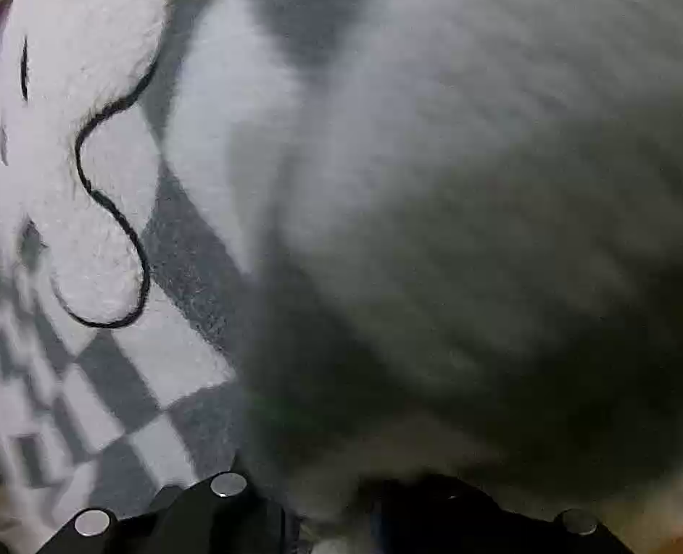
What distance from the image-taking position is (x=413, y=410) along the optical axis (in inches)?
3.33

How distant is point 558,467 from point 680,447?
0.025 meters

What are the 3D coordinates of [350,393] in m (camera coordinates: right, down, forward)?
(0.002, 0.024, 0.090)

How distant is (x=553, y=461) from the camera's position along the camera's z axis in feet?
0.246

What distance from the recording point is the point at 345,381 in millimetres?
90

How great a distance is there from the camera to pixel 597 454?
7.0cm

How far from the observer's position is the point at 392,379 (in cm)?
8.5

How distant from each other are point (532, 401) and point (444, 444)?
0.020 meters

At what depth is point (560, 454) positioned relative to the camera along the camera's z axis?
7.4cm

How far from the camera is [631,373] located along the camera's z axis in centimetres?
6.6

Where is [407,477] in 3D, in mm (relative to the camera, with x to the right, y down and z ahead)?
(14, 42, 87)

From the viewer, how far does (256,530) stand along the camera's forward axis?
0.225ft

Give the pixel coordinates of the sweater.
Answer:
(517, 145)
